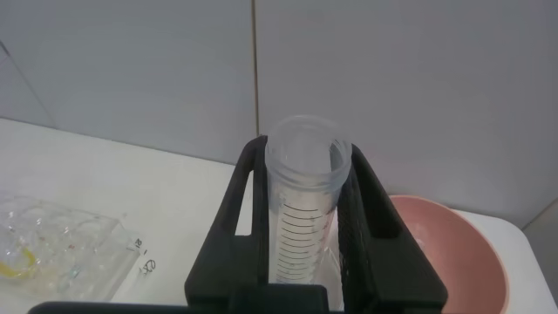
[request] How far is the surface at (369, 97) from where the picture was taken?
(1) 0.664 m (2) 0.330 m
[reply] (2)
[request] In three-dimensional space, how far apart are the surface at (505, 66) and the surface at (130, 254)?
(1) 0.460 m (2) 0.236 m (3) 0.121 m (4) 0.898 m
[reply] (1)
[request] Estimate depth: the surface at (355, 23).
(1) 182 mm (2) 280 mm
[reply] (2)
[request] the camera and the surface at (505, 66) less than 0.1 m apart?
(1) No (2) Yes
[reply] (1)
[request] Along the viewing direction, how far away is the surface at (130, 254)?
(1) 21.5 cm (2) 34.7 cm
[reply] (2)
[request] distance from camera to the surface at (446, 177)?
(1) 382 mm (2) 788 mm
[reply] (1)
